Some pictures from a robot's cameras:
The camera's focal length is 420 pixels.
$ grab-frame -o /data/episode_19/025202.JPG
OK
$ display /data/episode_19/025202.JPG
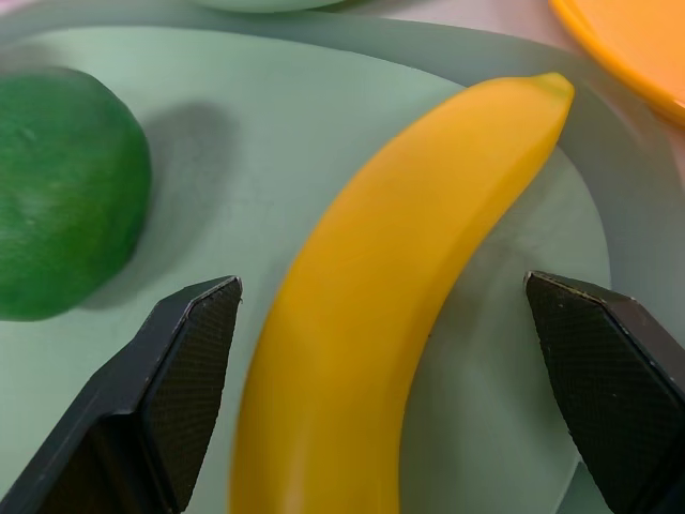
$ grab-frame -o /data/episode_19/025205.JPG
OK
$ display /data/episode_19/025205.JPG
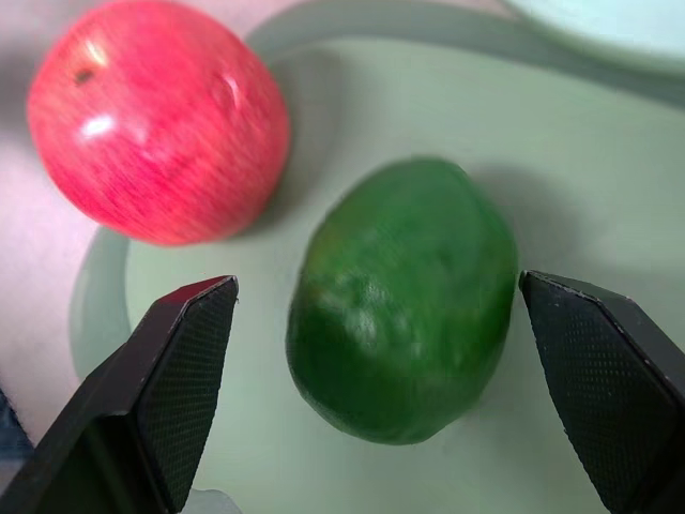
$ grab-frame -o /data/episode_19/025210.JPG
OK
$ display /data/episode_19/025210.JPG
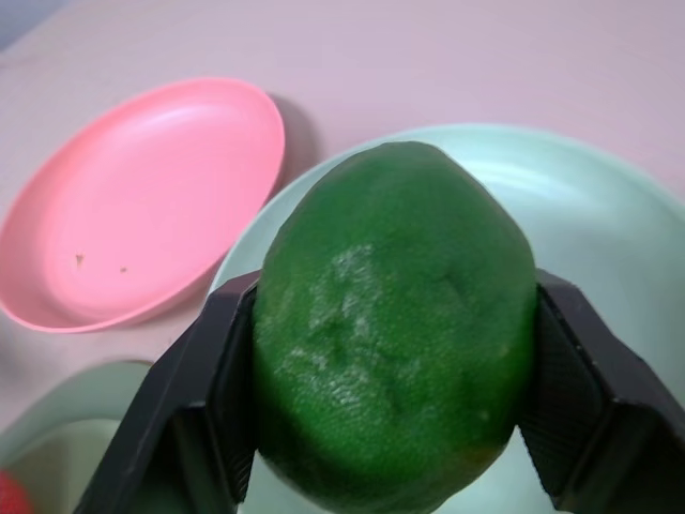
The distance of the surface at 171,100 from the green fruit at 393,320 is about 313 mm.
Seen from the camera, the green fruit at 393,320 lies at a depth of 62 mm.
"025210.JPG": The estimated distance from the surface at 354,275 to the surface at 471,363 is 22 mm.
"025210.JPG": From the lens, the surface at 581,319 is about 69 mm away.
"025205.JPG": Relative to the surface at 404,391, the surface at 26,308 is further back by 120 mm.
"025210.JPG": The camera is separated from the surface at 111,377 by 214 mm.
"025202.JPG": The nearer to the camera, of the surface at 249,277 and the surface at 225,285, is the surface at 225,285.
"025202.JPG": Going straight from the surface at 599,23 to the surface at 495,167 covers 55 mm.
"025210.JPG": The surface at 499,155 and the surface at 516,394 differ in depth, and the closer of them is the surface at 516,394.
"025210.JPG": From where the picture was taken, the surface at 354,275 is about 64 mm away.
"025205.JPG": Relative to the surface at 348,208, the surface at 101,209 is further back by 29 mm.
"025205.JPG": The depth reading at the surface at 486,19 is 144 mm.
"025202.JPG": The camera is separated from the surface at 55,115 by 99 mm.
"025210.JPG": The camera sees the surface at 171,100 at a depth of 317 mm.
